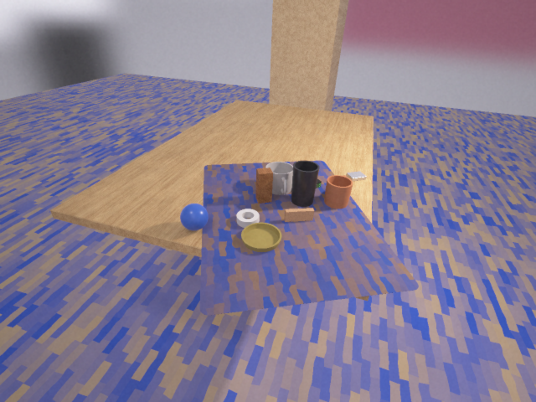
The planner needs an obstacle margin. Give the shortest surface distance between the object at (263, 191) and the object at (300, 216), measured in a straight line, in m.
0.087 m

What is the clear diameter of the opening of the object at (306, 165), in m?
0.062 m

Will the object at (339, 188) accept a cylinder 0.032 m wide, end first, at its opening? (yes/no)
Yes

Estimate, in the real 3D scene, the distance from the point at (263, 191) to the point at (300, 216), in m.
0.129 m

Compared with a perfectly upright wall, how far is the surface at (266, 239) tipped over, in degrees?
90 deg

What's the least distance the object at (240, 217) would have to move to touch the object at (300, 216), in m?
0.067 m

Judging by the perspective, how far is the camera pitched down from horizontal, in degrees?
33 deg

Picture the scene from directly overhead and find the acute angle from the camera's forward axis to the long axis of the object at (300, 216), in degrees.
81 deg

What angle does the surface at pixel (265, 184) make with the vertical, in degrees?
0 deg

